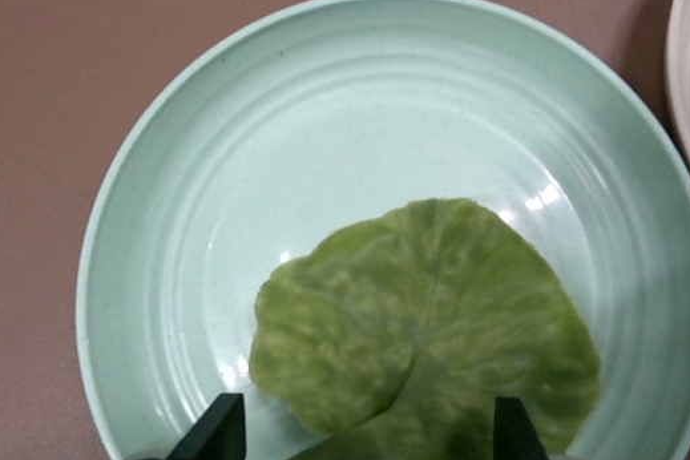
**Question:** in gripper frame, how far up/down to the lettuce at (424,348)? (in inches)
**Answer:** Go 0.9 in up.

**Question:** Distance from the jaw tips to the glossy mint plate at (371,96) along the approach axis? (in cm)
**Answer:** 3.9 cm ahead.

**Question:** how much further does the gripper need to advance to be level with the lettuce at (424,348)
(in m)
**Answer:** 0.012 m.

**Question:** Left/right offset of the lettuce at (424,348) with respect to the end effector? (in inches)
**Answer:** It comes to 0.7 in right.

